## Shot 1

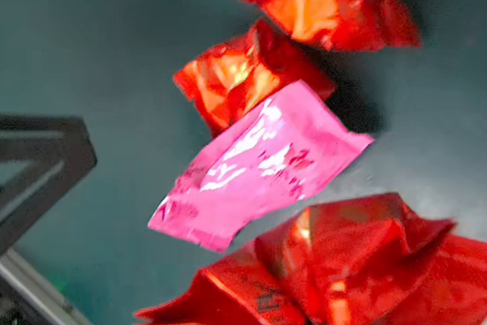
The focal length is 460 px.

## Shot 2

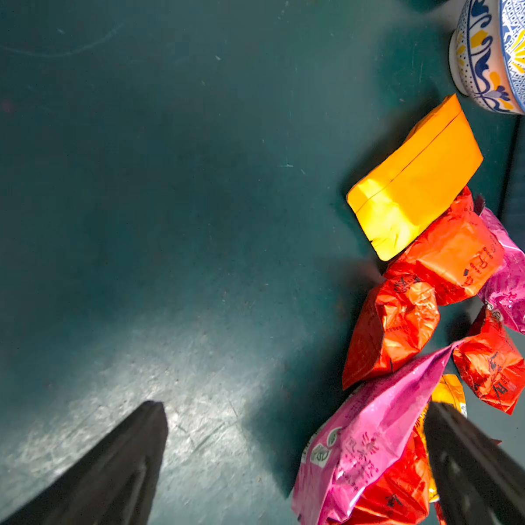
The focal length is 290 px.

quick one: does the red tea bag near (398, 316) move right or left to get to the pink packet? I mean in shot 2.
right
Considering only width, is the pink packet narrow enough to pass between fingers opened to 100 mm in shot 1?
yes
